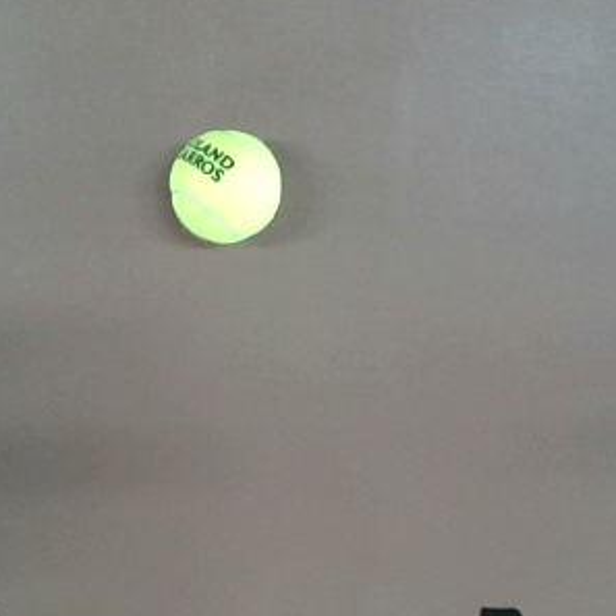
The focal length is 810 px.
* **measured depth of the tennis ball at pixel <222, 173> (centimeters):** 48.4
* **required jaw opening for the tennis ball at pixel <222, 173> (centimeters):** 6.6
